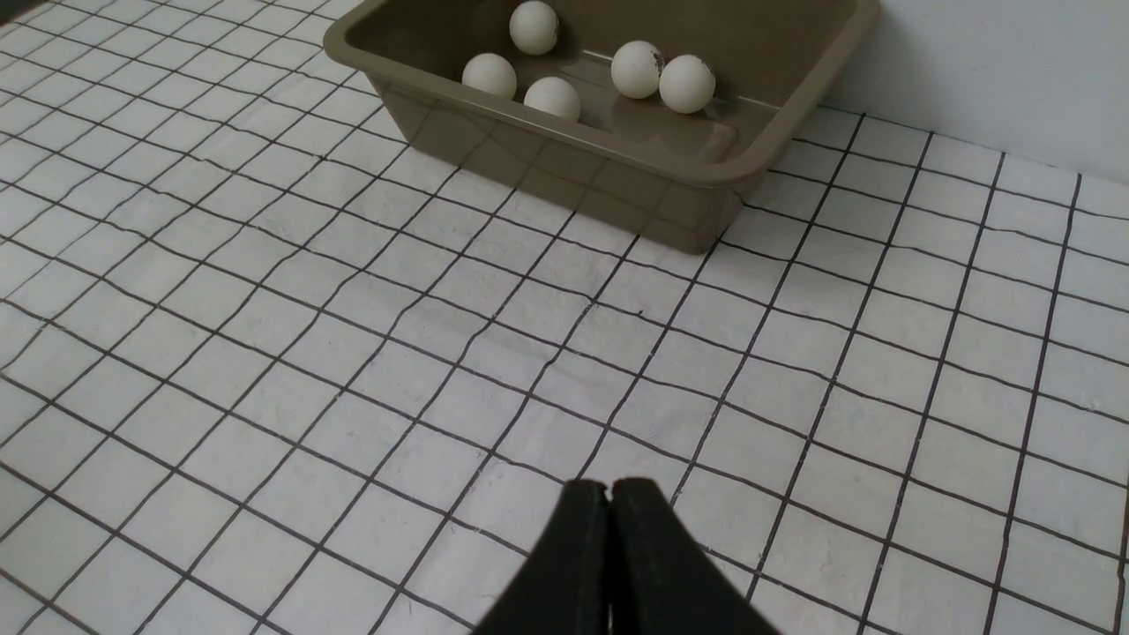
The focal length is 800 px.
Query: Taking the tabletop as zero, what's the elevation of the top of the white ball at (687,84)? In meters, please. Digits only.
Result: 0.040
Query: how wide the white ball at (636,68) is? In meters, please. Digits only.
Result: 0.038
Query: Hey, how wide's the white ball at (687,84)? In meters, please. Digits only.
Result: 0.040
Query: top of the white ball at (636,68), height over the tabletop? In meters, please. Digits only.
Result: 0.043
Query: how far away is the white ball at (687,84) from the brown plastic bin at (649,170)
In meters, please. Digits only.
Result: 0.178
